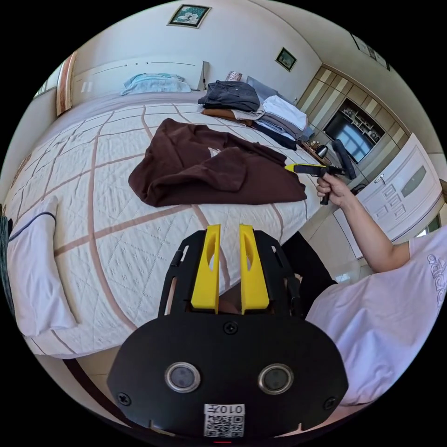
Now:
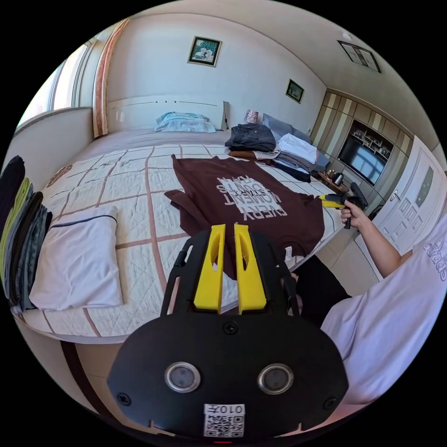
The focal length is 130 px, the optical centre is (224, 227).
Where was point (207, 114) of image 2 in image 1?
[183, 74]
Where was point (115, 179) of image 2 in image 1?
[62, 159]
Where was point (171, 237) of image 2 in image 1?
[112, 229]
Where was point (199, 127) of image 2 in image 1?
[171, 87]
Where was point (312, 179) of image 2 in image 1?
[298, 148]
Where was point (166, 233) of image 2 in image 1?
[106, 224]
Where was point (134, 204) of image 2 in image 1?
[75, 188]
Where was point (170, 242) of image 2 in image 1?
[110, 237]
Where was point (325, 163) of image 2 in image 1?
[309, 133]
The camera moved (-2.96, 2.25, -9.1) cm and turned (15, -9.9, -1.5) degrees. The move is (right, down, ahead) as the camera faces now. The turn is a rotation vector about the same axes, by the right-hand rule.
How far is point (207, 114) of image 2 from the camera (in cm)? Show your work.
Same point in image 1: (183, 74)
Lens distortion: too large to triangulate
Depth by eye ≈ 160.5 cm
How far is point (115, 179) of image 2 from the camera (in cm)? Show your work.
Same point in image 1: (62, 159)
Lens distortion: too large to triangulate
Depth by eye ≈ 38.4 cm
